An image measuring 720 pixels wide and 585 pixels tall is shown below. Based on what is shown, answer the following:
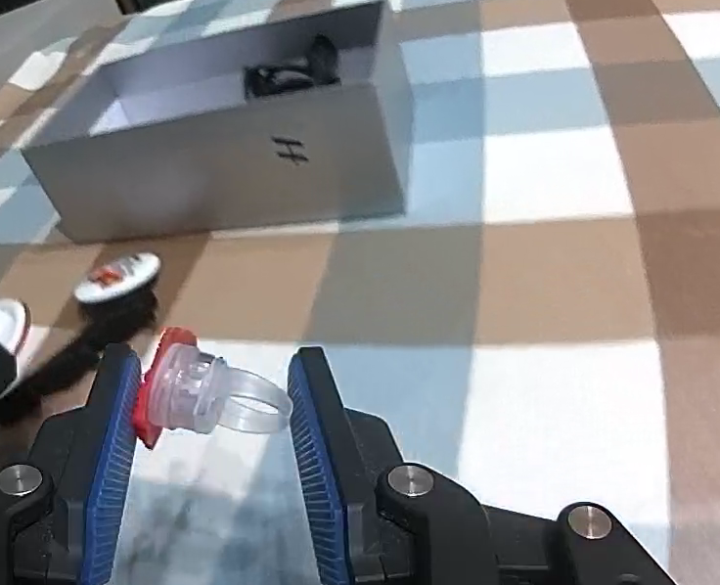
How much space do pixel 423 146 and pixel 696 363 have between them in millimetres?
173

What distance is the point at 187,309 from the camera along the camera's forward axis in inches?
9.83

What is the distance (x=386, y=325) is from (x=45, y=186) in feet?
0.62

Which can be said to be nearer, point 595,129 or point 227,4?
point 595,129

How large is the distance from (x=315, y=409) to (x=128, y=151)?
195 millimetres

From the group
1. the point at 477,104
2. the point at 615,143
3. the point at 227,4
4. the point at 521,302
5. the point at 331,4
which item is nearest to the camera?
the point at 521,302

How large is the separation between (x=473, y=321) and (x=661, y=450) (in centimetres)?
8.2

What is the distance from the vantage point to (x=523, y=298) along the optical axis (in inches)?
8.42

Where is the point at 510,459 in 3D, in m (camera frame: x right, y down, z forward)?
(0.046, 0.050, 0.173)

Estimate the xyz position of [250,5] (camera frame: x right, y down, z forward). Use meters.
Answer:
(-0.098, -0.278, 0.533)

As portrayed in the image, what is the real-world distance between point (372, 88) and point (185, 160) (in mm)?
91

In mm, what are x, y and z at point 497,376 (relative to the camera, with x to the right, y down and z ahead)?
(46, 28, 195)

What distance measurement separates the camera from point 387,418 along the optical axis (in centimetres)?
19.3

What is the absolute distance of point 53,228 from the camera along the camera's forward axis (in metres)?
0.32

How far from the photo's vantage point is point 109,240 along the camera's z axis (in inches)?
11.74

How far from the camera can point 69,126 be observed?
0.966ft

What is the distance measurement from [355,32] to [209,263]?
0.466 feet

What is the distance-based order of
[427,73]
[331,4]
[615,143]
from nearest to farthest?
1. [615,143]
2. [427,73]
3. [331,4]

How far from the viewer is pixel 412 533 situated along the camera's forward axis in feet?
0.26

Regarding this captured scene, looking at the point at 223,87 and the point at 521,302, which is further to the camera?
the point at 223,87

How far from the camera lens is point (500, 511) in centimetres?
8.4

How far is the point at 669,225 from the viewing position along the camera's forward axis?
0.716 ft
